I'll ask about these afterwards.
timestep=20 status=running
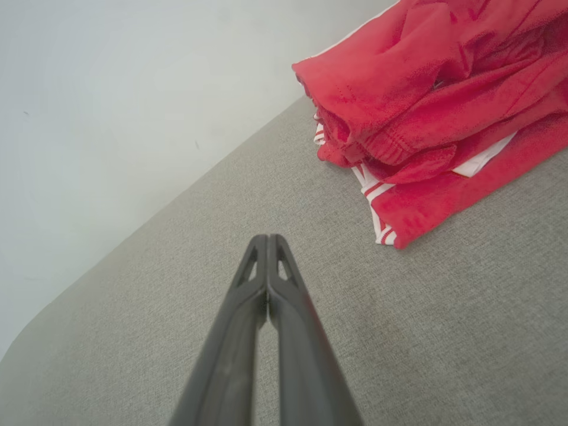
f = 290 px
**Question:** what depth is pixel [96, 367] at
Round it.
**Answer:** Estimated at 0.26 meters.

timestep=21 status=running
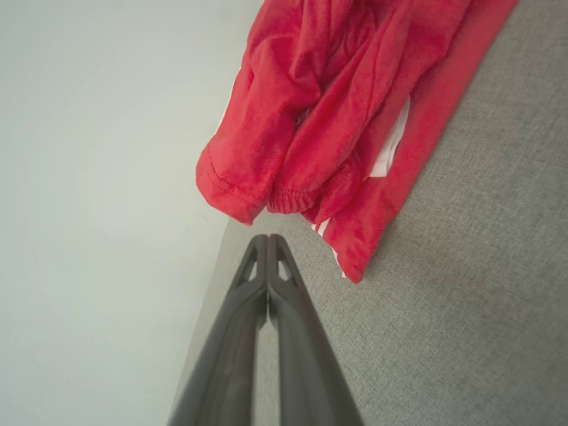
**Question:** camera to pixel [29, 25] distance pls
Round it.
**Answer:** It's about 0.39 meters away.

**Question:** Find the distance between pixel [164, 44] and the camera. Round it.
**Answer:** Roughly 0.45 meters.

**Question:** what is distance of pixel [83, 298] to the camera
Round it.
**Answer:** Depth: 0.60 meters.

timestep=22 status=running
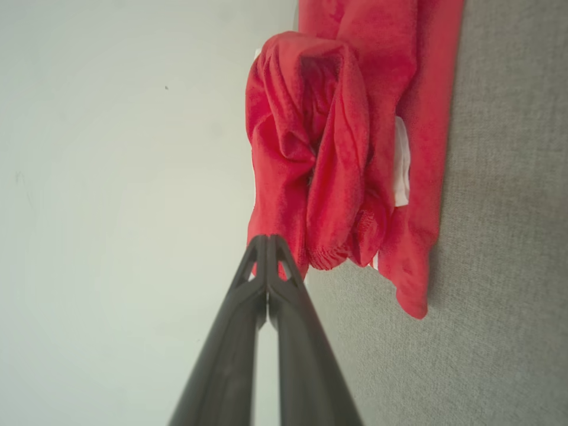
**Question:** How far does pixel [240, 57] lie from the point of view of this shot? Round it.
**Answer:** About 0.51 meters from the camera.

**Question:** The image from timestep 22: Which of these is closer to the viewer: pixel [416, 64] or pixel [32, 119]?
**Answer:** Pixel [416, 64] sits closer.

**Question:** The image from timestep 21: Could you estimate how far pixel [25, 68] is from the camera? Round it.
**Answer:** The camera is 0.41 meters from pixel [25, 68].

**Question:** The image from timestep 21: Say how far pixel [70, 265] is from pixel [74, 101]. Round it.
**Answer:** That's roughly 0.32 meters.

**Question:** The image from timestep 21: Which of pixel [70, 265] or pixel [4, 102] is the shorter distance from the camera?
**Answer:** Pixel [4, 102] sits closer.

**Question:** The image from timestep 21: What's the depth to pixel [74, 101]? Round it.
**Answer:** That's 0.45 meters.

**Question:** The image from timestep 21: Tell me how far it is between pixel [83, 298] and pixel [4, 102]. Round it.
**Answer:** Best guess: 0.40 meters.

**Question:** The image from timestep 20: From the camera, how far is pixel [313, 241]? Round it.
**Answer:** Estimated at 0.22 meters.

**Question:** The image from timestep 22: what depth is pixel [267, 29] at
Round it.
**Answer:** Roughly 0.51 meters from the viewpoint.

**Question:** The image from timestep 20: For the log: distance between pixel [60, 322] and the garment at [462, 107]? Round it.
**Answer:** Best guess: 0.47 meters.

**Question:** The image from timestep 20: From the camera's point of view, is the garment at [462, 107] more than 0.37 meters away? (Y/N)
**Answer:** N

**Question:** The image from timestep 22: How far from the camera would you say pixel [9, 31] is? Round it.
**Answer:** Roughly 0.43 meters from the viewpoint.

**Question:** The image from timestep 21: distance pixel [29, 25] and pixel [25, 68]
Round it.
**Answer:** My estimate is 0.06 meters.

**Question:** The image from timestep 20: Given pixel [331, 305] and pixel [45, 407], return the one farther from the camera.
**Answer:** pixel [45, 407]

